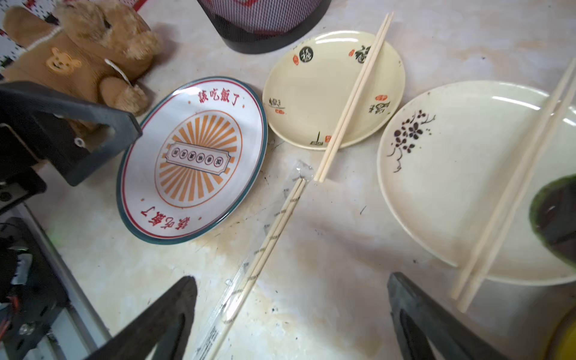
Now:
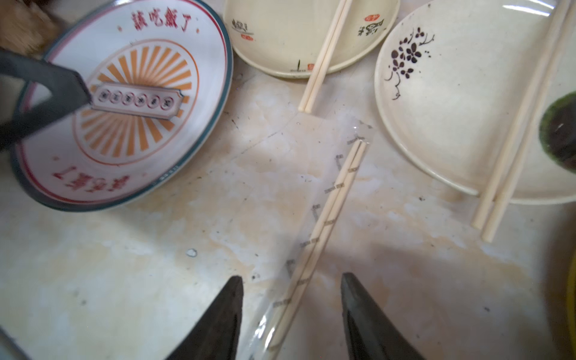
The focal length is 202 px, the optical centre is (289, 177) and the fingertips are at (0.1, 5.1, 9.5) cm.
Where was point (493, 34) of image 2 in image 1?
[491, 117]
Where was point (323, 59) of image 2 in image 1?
[338, 135]
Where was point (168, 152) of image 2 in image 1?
[218, 201]
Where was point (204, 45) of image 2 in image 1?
[247, 118]
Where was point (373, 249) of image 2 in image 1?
[371, 300]
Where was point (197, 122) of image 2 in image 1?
[241, 179]
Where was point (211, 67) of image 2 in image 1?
[252, 134]
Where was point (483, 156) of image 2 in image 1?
[468, 231]
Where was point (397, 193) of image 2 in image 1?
[394, 253]
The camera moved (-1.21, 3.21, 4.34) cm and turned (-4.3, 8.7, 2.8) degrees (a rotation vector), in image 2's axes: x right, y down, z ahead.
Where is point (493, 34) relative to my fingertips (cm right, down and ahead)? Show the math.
Same point in image 1: (491, 117)
Lens distortion: small
Corrected for the turn = (491, 117) rotated by (4.3, -8.7, -2.8) degrees = (438, 100)
Disparity in y = 100 − 34 = 66 px
Pixels from centre = 100 − 177 = -77 px
Depth = (focal length × move down − pixels from centre × move ahead) / disparity = (202 × 3.21 − (-77) × 4.34) / 66 = (648.42 − (-334.18)) / 66 = 982.6 / 66 = 14.9 cm
Right of the camera ≈ 15.1 cm
Down from the camera ≈ -9.9 cm
From the fingertips = (right, down, depth) − fingertips = (15.1, -9.9, 14.9) − (0.1, 5.1, 9.5) = (15.0, -15.0, 5.4) cm
Between the fingers? no
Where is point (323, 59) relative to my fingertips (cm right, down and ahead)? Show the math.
Same point in image 1: (338, 135)
Lens distortion: small, but non-square pixels can throw off triangulation
Depth by eye ≈ 16.6 cm
Right of the camera ≈ 2.8 cm
Down from the camera ≈ -9.0 cm
From the fingertips = (right, down, depth) − fingertips = (2.8, -9.0, 16.6) − (0.1, 5.1, 9.5) = (2.7, -14.1, 7.1) cm
Between the fingers? no
